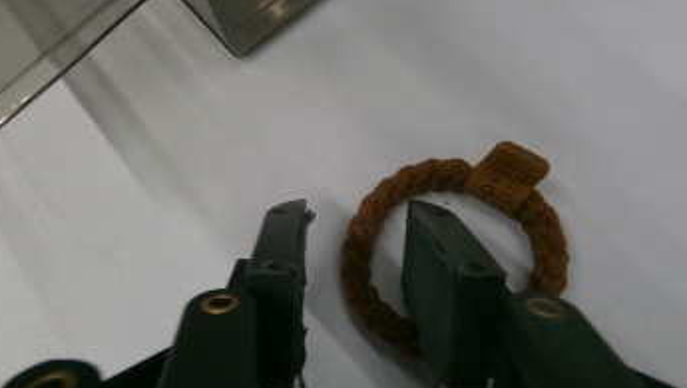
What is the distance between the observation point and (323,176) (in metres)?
0.121

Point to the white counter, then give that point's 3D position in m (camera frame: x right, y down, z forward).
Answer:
(586, 62), at (0.068, -0.037, 0.127)

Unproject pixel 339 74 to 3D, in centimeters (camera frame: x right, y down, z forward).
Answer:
(-0.1, -3.6, 13.0)

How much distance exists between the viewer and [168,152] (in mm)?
125

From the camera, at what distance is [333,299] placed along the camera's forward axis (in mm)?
111

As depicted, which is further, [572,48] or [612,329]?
[572,48]

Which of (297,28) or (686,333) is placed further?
(297,28)

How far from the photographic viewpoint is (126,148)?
0.126m

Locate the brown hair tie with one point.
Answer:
(369,211)

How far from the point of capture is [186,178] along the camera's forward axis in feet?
0.402

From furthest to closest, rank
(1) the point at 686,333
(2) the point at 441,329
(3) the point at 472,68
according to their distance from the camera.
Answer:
(3) the point at 472,68 > (1) the point at 686,333 > (2) the point at 441,329

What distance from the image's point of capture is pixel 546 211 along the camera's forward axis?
0.364 ft

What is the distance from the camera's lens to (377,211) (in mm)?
114

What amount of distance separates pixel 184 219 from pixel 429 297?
7.2cm

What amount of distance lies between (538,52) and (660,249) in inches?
2.40

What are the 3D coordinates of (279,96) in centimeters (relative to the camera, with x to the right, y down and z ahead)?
(-1.9, -2.9, 12.9)

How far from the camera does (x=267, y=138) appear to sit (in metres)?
0.125

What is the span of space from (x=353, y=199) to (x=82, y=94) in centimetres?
9.3

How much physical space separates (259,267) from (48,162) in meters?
0.099
